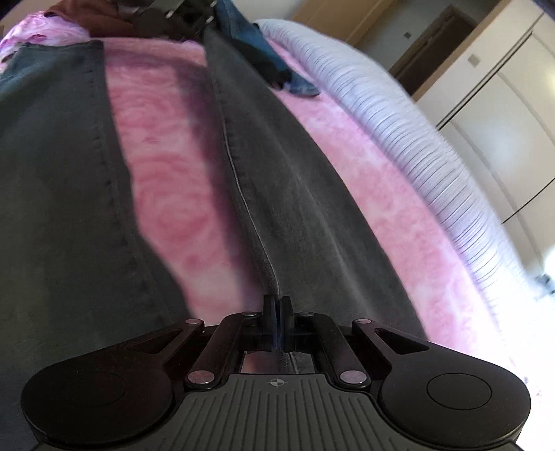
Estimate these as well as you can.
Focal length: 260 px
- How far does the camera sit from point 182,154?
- About 22.8 centimeters from the camera.
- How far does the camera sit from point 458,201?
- About 51.4 centimeters from the camera.
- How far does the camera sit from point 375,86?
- About 61.7 centimeters from the camera.
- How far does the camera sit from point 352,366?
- About 6.1 centimeters from the camera.
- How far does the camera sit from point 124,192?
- About 17.1 centimeters from the camera.
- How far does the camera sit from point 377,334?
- About 7.8 centimeters from the camera.
